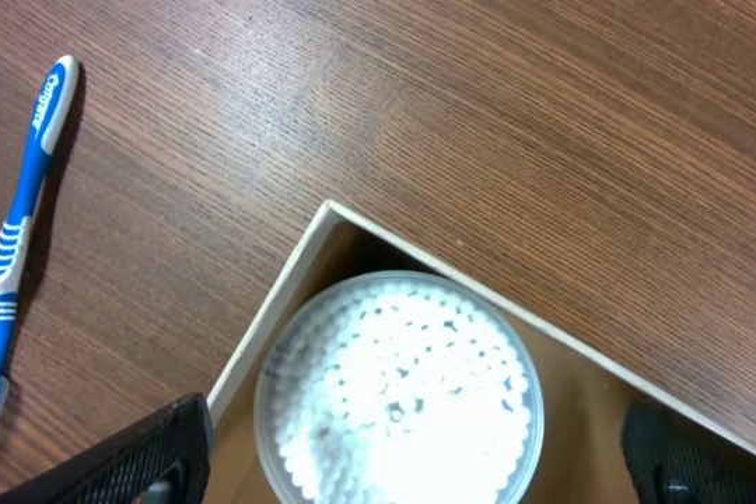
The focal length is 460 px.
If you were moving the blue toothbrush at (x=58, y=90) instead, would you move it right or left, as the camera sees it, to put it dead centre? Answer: right
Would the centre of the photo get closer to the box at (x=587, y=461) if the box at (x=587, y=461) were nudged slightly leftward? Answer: yes
